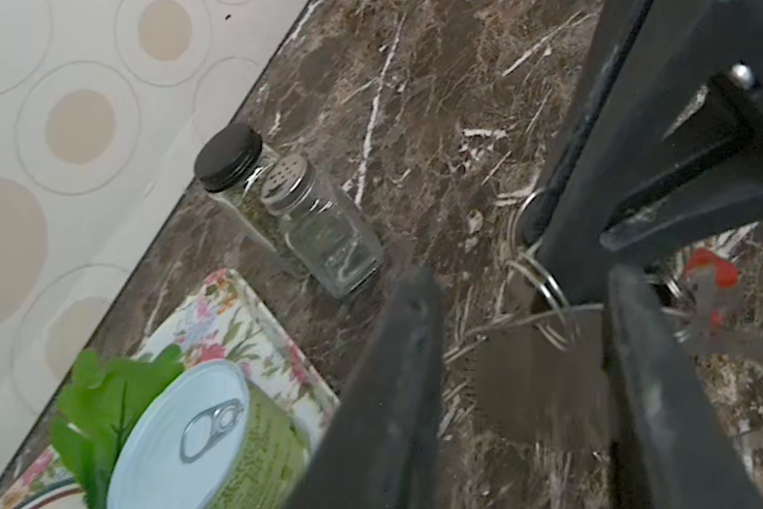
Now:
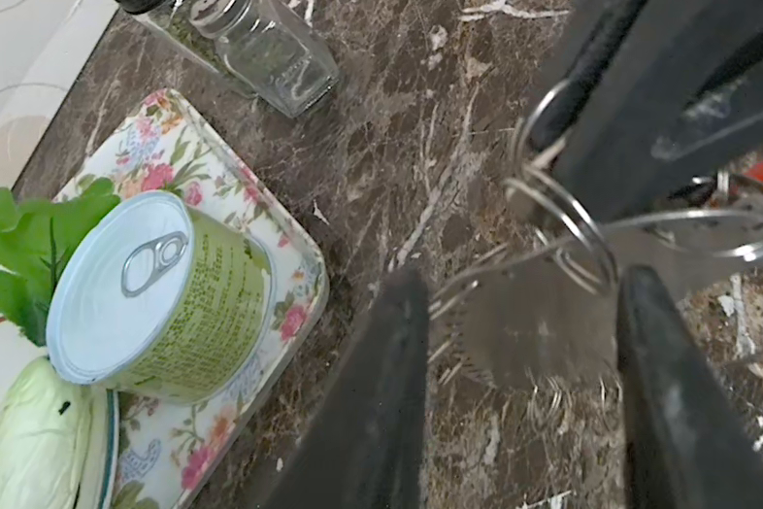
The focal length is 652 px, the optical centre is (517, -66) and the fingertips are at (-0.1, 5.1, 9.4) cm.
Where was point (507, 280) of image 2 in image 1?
[508, 339]
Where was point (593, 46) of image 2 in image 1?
[561, 166]
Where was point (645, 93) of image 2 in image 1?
[590, 192]
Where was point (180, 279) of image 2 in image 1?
[233, 446]
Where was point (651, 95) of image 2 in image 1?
[594, 193]
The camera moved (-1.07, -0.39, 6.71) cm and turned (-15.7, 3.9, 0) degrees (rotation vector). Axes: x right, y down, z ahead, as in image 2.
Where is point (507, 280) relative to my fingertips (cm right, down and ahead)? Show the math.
In image 1: (508, 339)
Lens distortion: small, but non-square pixels can throw off triangulation
Depth by eye ≈ 11.2 cm
Right of the camera ≈ -0.2 cm
Down from the camera ≈ 5.6 cm
Offset = (right, down, depth) − fingertips = (-0.2, 5.6, 11.2) − (-0.1, 5.1, 9.4) = (-0.1, 0.5, 1.8) cm
Between the fingers? maybe
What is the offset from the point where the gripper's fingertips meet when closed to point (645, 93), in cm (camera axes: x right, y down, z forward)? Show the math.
In image 1: (590, 192)
Lens distortion: small
Without the rotation = (590, 192) rotated by (15.7, -3.9, 0) degrees = (542, 0)
Parallax in x = 542 − 645 = -103 px
Pixels from centre = 542 − 517 = 25 px
Depth = (focal length × move right − pixels from centre × move ahead) / parallax = (652 × (-1.07) − 25 × 6.71) / (-103) = (-697.64 − 167.75) / (-103) = -865.39 / (-103) = 8.4 cm
Right of the camera ≈ 1.6 cm
Down from the camera ≈ 1.9 cm
Offset = (right, down, depth) − fingertips = (1.6, 1.9, 8.4) − (-0.1, 5.1, 9.4) = (1.7, -3.2, -1.0) cm
Between the fingers? no
